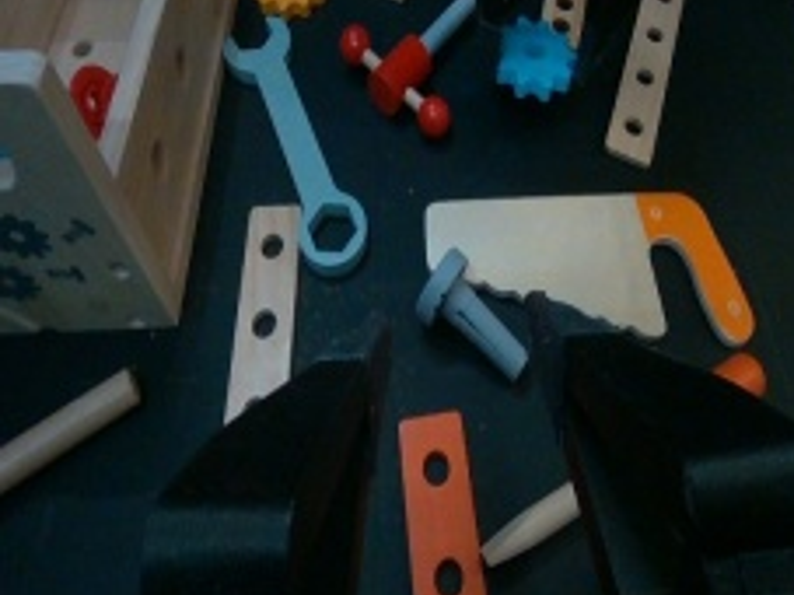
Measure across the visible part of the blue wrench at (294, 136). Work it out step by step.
Physical size: about 14.4 cm
Endpoints: (259, 49), (349, 269)
Apparent size = sqrt((349 - 259)^2 + (269 - 49)^2) = 238 px
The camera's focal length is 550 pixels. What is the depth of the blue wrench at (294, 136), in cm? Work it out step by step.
Distance = focal length * physical size / apparent size = 550 * 14.4 / 238 = 33.3 cm
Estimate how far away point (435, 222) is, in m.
0.319
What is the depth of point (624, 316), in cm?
29.8
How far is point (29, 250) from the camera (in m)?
0.236
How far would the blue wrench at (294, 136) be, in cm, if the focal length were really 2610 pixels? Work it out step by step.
Distance = focal length * physical size / apparent size = 2610 * 14.4 / 238 = 157.9 cm
